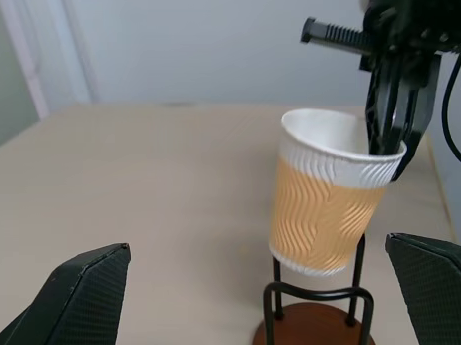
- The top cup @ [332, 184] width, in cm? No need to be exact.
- Around 6cm
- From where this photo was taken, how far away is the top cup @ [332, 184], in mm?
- Around 223mm
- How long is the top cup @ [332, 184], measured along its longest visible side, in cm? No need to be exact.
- Around 11cm
